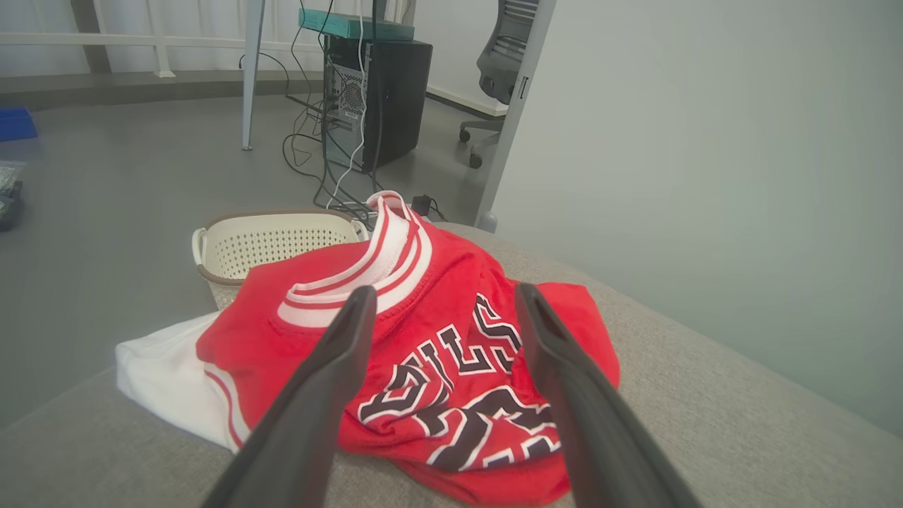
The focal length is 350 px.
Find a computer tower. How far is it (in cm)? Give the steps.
Pixel: (396, 58)
Opposite edges: (370, 170), (378, 40)
Apparent size = √((378 - 370)² + (170 - 40)²) = 130 px
Real size ≈ 45.6 cm
Distance = focal length · real size / apparent size = 350 · 45.6 / 130 = 122.8 cm
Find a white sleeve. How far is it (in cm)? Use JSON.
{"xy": [161, 378], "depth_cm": 18.2}
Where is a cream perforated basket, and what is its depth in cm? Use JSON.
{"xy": [245, 240], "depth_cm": 76.0}
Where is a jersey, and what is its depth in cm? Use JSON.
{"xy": [446, 413], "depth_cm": 17.4}
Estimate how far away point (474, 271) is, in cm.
24.2
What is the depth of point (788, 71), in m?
0.406
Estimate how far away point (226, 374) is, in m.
0.181
